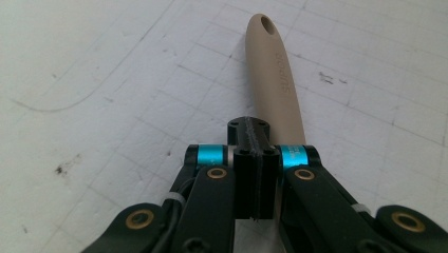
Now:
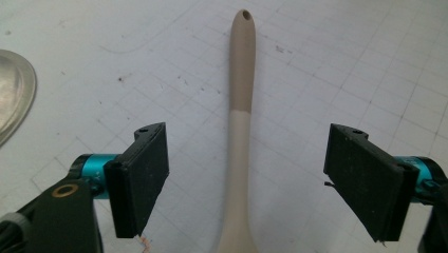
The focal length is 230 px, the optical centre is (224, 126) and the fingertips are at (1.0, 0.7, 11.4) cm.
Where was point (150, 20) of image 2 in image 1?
[100, 40]
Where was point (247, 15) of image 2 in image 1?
[267, 22]
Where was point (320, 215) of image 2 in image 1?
out of view
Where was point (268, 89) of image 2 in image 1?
[328, 158]
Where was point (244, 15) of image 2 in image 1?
[263, 22]
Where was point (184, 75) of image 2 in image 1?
[177, 147]
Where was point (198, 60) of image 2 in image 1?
[196, 113]
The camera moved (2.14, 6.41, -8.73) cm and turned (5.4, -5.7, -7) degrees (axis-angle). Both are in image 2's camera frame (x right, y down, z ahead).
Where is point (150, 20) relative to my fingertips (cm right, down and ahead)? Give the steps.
Match in image 1: (100, 40)
Lens distortion: small
Corrected for the turn = (100, 40) rotated by (-5.4, 5.7, 7) degrees = (140, 55)
Shift in y = 55 - 20 = 35 px
Pixels from centre = 55 - 126 = -71 px
Depth = (focal length * move down - pixels from centre * move ahead) / shift = (230 * 6.41 - (-71) * (-8.73)) / 35 = (1474.3 - 619.83) / 35 = 854.47 / 35 = 24.4 cm
Right of the camera = (x - centre x) * depth / focal length = (150 - 224) * 24.4 / 230 = -7.9 cm
Down from the camera = (y - centre y) * depth / focal length = (20 - 126) * 24.4 / 230 = -11.2 cm
Offset = (right, down, depth) - fingertips = (-7.9, -11.2, 24.4) - (1.0, 0.7, 11.4) = (-8.9, -11.9, 13.0) cm
Between the fingers? no
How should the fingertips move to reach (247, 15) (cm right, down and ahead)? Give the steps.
Match in image 1: (267, 22)
Lens distortion: small
Corrected for the turn = (267, 22) rotated by (-5.4, 5.7, 7) degrees = (300, 52)
Shift in x = 300 - 247 = 53 px
Pixels from centre = 300 - 224 = 76 px
Depth = (focal length * move right - pixels from centre * move ahead) / shift = (230 * 2.14 - 76 * (-8.73)) / 53 = (492.2 - (-663.48)) / 53 = 1155.68 / 53 = 21.8 cm
Right of the camera ~ 2.3 cm
Down from the camera ~ -10.7 cm
Offset = (right, down, depth) - fingertips = (2.3, -10.7, 21.8) - (1.0, 0.7, 11.4) = (1.3, -11.4, 10.4) cm
Between the fingers? no
